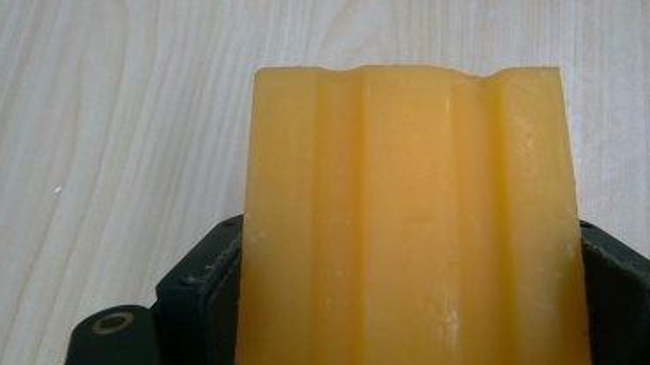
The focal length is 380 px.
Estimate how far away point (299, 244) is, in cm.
7.5
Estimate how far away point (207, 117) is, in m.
0.181
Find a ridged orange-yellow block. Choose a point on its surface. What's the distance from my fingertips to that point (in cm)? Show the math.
Where the fingertips would meet: at (400, 237), depth ≈ 11.4 cm
Ridged orange-yellow block: at (412, 297), depth ≈ 7.2 cm
Ahead = object depth − fingertip depth = 7.2 − 11.4 = -4.2 cm
Right of the fingertips ≈ -0.1 cm
Down from the fingertips ≈ 0.9 cm
Total distance = √(ahead² + right² + down²) = √((-4.2)² + (-0.1)² + 0.9²) = 4.3 cm
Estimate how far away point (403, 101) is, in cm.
7.9
